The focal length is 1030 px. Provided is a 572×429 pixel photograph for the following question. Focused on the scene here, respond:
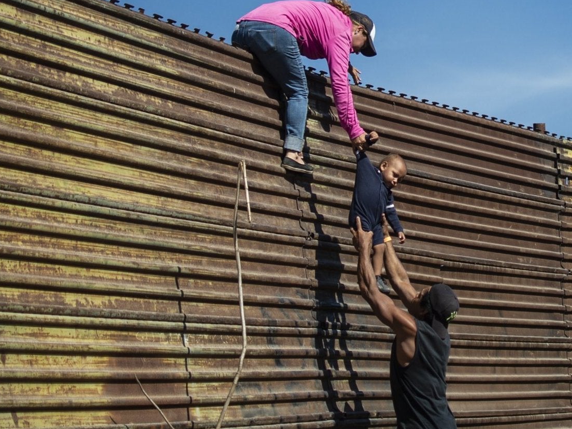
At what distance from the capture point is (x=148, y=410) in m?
5.39

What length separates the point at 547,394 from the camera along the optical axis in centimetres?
841

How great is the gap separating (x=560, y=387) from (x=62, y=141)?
5.08 metres

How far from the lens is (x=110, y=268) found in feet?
17.8

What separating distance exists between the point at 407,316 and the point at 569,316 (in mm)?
3232

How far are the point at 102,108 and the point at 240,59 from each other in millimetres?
1303

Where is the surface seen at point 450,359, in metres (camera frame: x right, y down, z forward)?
(1.22, 1.07, 7.59)

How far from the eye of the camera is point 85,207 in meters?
5.35

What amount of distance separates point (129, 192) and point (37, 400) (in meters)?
1.28

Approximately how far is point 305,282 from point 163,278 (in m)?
1.20

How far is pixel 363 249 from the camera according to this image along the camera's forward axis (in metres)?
6.53

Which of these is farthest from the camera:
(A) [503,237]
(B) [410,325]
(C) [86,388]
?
(A) [503,237]

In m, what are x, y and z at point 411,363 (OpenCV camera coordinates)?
(0.76, 0.90, 6.23)

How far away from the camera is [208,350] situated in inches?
227

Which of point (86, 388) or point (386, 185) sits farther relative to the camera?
point (386, 185)

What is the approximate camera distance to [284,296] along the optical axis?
6.42m

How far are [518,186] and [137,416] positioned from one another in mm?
4597

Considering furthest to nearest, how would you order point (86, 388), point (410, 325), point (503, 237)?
1. point (503, 237)
2. point (410, 325)
3. point (86, 388)

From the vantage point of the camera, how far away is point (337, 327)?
6738mm

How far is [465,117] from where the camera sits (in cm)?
840

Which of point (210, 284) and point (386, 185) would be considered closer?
point (210, 284)

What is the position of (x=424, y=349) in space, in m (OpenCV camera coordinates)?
(0.84, 0.81, 6.21)
